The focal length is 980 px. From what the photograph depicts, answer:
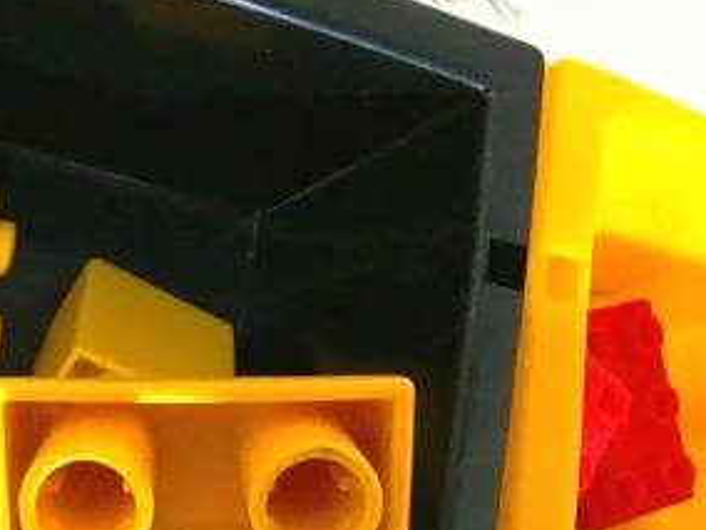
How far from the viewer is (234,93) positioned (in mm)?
158

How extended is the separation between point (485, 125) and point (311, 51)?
2.8 cm

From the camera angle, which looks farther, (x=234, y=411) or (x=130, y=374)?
(x=130, y=374)

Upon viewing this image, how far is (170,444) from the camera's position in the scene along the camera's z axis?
0.073 meters

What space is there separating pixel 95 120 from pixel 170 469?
0.112m

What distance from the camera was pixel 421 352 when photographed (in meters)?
0.148

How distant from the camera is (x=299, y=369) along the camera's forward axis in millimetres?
180

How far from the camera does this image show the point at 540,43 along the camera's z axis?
26.5cm

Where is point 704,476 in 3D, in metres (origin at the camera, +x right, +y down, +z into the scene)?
(0.083, 0.051, 0.246)

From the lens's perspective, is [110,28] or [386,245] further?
[386,245]

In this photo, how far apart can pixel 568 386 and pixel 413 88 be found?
0.049 m

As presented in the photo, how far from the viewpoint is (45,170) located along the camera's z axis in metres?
0.189

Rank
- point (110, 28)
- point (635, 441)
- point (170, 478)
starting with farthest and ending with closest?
point (635, 441) → point (110, 28) → point (170, 478)

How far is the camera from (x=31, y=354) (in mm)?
182

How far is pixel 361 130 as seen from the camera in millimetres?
166

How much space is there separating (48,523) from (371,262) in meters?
0.104

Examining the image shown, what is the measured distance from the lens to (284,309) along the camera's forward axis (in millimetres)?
191

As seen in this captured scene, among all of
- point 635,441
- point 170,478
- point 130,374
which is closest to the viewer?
point 170,478

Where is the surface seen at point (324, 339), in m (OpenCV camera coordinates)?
(-0.005, 0.013, 0.174)

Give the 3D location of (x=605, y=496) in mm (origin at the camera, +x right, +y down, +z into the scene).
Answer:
(53, 50, 217)

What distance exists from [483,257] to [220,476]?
7.7 centimetres

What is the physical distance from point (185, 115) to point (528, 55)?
56mm

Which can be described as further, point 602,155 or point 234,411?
point 602,155
